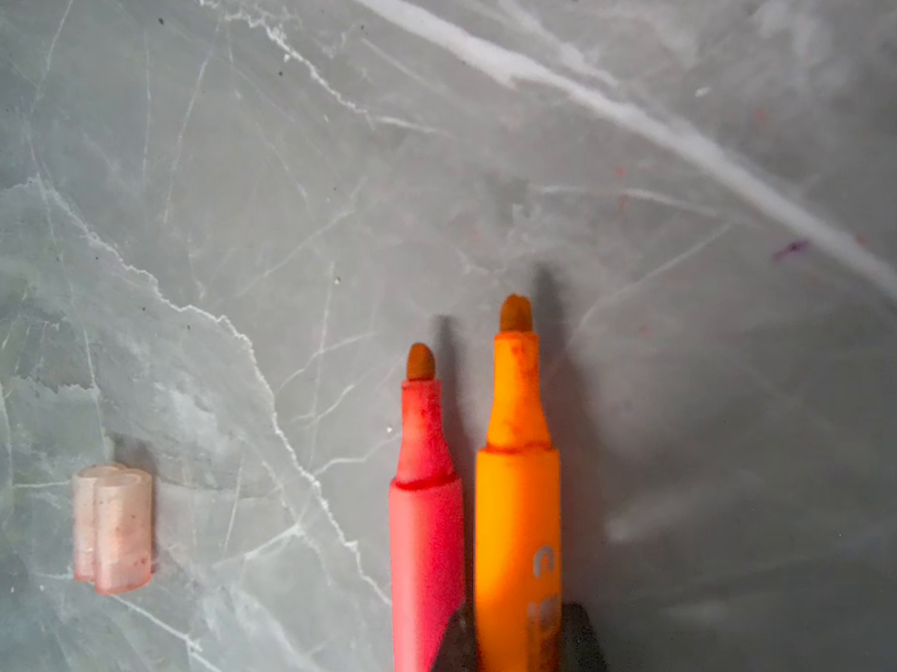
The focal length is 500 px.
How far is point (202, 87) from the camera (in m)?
0.144
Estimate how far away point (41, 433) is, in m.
0.218
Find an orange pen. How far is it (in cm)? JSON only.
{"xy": [516, 473], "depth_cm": 8.2}
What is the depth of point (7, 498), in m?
0.243
